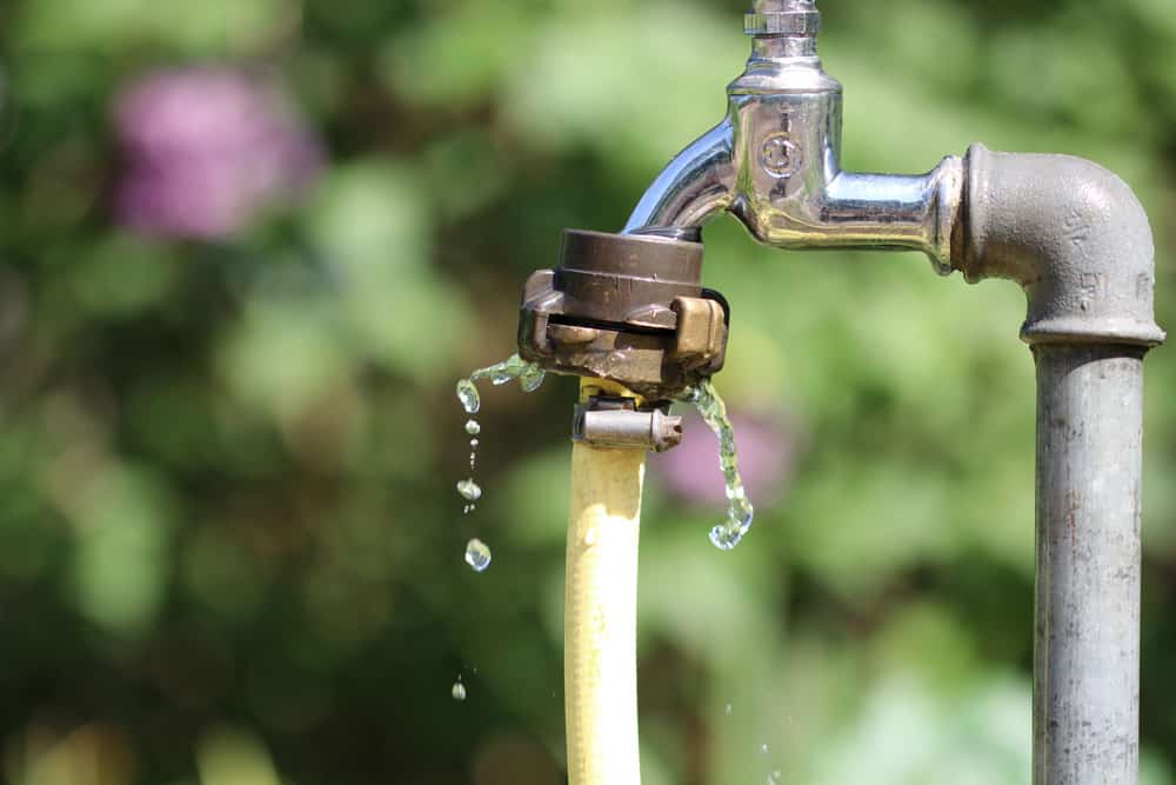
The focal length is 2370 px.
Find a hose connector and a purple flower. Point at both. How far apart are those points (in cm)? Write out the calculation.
Hose connector: pixel (625, 314), depth ≈ 52.0 cm
Purple flower: pixel (206, 153), depth ≈ 104.8 cm
Gap across the image ≈ 19.8 cm
Depth gap = 104.8 − 52.0 = 52.8 cm
Straight-line distance = √(gap across the image² + depth gap²) = √(19.8² + 52.8²) = 56.4 cm
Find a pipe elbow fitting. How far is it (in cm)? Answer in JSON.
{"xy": [1062, 246], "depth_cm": 52.5}
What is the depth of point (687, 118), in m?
0.93
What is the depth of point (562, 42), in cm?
95.5
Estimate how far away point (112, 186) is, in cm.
109.1
